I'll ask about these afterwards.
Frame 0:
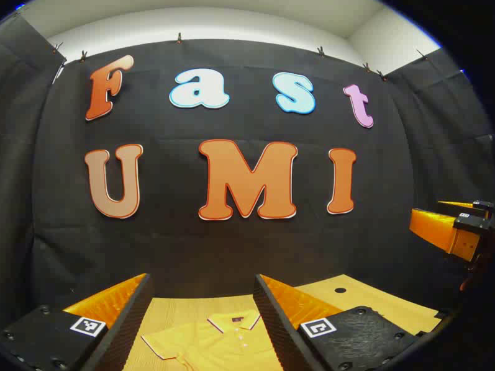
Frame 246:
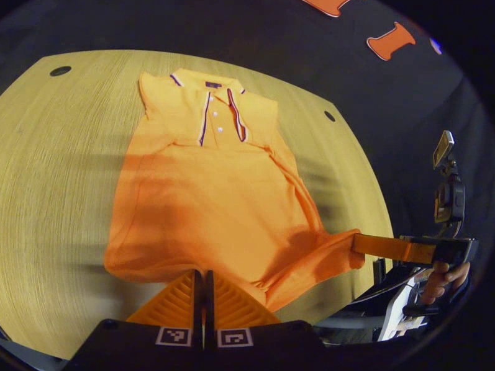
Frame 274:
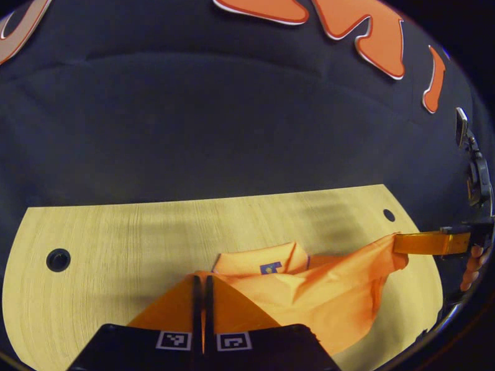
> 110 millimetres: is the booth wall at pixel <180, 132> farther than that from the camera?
Yes
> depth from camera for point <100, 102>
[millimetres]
Close to 166 millimetres.
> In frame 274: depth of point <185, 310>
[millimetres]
It's about 85 millimetres away.
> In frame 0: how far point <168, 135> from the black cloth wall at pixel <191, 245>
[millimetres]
They're about 484 millimetres apart.
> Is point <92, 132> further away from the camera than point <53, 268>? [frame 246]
Yes
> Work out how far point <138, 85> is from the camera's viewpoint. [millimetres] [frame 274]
I'd say 170 millimetres.
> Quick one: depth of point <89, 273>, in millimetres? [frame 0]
Approximately 534 millimetres.
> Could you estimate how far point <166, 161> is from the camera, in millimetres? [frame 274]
Depth: 277 millimetres.
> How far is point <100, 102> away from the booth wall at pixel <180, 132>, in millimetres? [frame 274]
Best guess: 115 millimetres.
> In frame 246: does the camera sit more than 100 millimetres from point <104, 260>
Yes
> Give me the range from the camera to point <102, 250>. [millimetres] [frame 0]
580 millimetres.
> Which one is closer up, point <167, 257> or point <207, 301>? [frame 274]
Pretty sure it's point <207, 301>.
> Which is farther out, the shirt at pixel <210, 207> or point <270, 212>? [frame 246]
Looks like point <270, 212>.
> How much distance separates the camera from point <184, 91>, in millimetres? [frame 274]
Around 197 millimetres.
